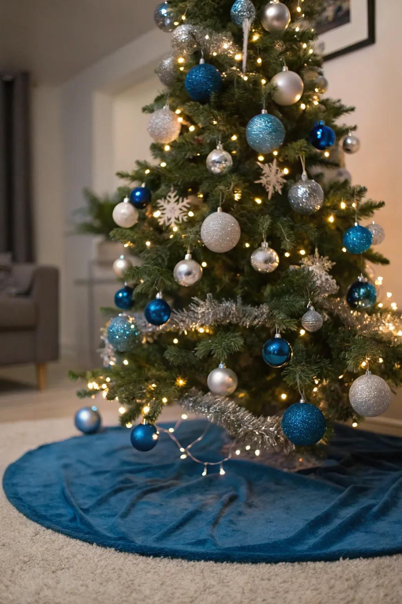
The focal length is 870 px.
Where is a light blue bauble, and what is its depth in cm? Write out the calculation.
Location: (264, 133)
Edges: (263, 110), (266, 152)
Apparent size = √((266 - 263)² + (152 - 110)²) = 42 px
Real size ≈ 8.3 cm
Distance = focal length · real size / apparent size = 870 · 8.3 / 42 = 171.9 cm
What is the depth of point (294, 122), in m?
1.873
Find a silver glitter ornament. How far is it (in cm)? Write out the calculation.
Location: (369, 395)
Edges: (366, 371), (374, 417)
Apparent size = √((374 - 366)² + (417 - 371)²) = 47 px
Real size ≈ 8.5 cm
Distance = focal length · real size / apparent size = 870 · 8.5 / 47 = 157.3 cm
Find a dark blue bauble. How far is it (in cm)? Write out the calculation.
Location: (303, 424)
Edges: (290, 405), (316, 442)
Apparent size = √((316 - 290)² + (442 - 405)²) = 45 px
Real size ≈ 8.4 cm
Distance = focal length · real size / apparent size = 870 · 8.4 / 45 = 162.4 cm
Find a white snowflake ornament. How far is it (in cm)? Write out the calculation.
Location: (172, 209)
Edges: (161, 225), (181, 197)
Apparent size = √((181 - 161)² + (225 - 197)²) = 34 px
Real size ≈ 7.3 cm
Distance = focal length · real size / apparent size = 870 · 7.3 / 34 = 186.8 cm
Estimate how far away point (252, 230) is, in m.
1.804
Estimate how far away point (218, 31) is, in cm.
183.8
